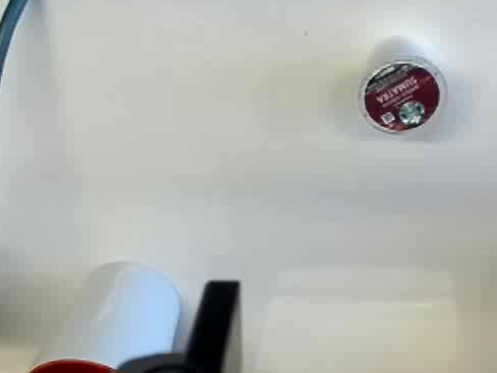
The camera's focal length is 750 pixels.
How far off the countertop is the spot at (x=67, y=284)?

0.000 meters

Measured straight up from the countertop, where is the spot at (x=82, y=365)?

0.109 meters

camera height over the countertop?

0.423 meters

